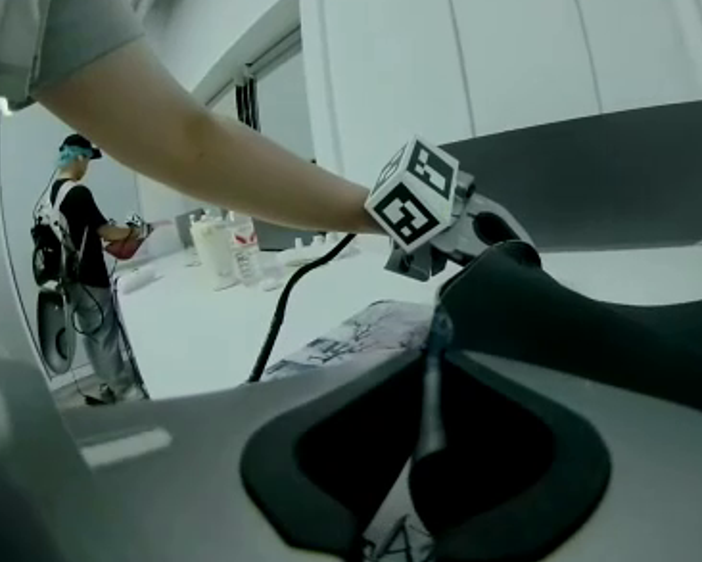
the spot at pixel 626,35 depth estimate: 26.1 centimeters
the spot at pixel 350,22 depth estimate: 69.7 centimeters
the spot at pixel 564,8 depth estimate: 31.8 centimeters
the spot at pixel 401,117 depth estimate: 70.1 centimeters
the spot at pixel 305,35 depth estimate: 81.6 centimeters
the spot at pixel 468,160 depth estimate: 51.2 centimeters
